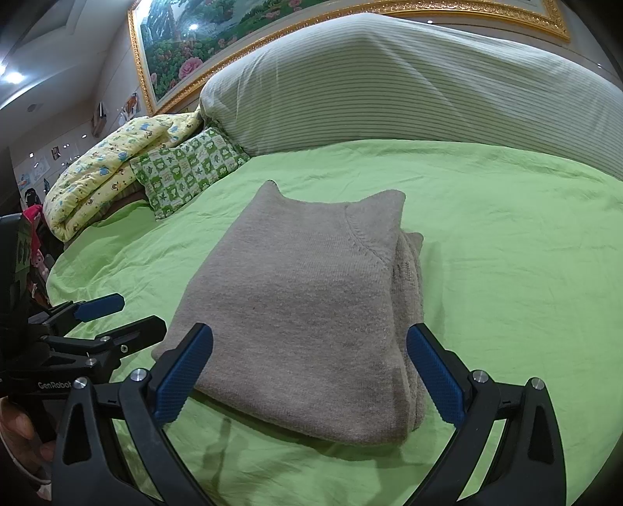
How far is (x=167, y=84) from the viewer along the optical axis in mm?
855

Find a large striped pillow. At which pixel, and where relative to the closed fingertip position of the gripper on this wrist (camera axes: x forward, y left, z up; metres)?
(409,90), offset (0.273, -0.221, 0.410)

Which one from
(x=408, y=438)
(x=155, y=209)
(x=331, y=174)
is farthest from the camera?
(x=155, y=209)

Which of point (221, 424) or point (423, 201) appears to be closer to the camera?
point (221, 424)

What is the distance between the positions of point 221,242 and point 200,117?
70.2 cm

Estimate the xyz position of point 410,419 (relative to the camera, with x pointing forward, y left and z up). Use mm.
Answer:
(104, -57, -92)

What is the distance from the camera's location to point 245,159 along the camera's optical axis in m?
0.681

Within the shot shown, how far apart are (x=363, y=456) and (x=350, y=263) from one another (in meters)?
0.142

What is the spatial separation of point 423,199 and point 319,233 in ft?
0.663

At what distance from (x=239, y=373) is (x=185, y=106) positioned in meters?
1.284

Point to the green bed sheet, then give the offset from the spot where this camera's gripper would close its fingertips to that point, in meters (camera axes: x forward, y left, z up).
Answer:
(506, 253), offset (0.070, -0.217, 0.041)

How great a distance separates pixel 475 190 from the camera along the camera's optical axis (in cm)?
30.6

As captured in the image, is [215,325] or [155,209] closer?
[215,325]

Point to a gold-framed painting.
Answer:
(233,30)

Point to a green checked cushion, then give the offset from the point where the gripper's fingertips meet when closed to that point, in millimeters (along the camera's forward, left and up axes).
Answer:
(187,167), offset (476, 365, 304)

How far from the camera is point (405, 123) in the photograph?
0.457 meters

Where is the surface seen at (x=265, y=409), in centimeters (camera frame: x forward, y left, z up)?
(12.6, 2.8, -9.6)

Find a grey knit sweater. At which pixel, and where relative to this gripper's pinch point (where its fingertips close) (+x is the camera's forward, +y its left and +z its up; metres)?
(311, 311), offset (0.035, 0.000, -0.001)

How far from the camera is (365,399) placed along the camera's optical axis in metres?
0.118

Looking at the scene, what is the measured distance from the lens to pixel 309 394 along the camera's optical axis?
12.9 cm

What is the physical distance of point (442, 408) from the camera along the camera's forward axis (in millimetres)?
66

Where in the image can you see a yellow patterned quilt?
(109, 167)

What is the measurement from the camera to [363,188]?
1.338ft
